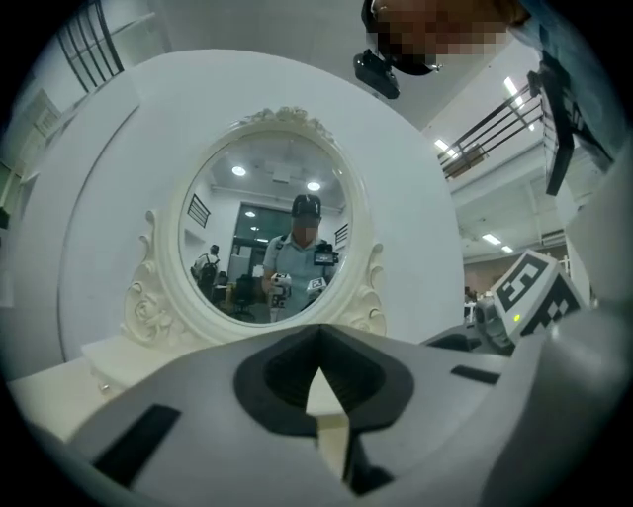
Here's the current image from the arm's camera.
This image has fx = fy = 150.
Kindly provide the distance between the spot at pixel 376,351 and the spot at pixel 213,311.
A. 58.2 cm B. 175.9 cm C. 33.5 cm D. 101.2 cm
-> C.
Kindly provide the distance between the spot at pixel 187,178 and the spot at pixel 183,230.
A. 13.3 cm B. 3.5 cm C. 6.8 cm
-> A.
Kindly provide the distance between the spot at pixel 388,227 and the spot at pixel 363,314.
A. 19.6 cm B. 27.6 cm
-> B.
What depth does the camera see the spot at pixel 376,351 at?
A. 2.5 cm B. 3.9 cm C. 1.6 cm D. 6.0 cm
-> D.
Is the spot at pixel 388,227 at a shallower depth than the spot at pixel 187,178?
A. No B. Yes
-> A.
